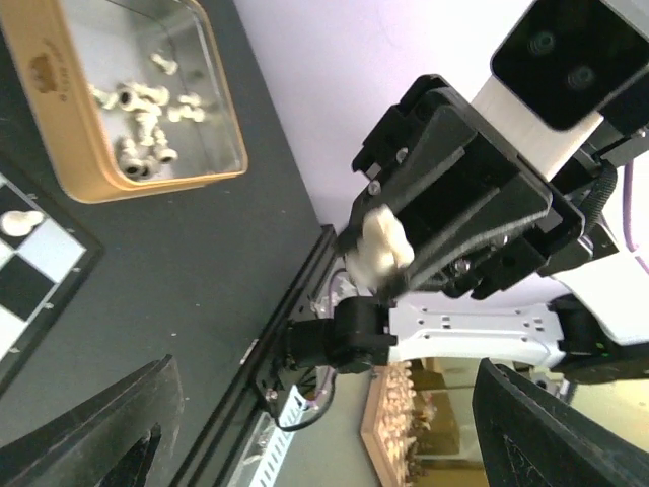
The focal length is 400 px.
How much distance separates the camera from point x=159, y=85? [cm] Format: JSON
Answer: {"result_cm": 40.6}
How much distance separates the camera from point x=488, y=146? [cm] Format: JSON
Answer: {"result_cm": 16.4}
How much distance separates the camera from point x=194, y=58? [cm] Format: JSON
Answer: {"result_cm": 43.0}
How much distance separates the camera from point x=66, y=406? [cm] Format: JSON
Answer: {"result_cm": 26.7}
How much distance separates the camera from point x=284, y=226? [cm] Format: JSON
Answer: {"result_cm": 61.1}
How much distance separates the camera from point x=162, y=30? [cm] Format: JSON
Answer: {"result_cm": 42.5}
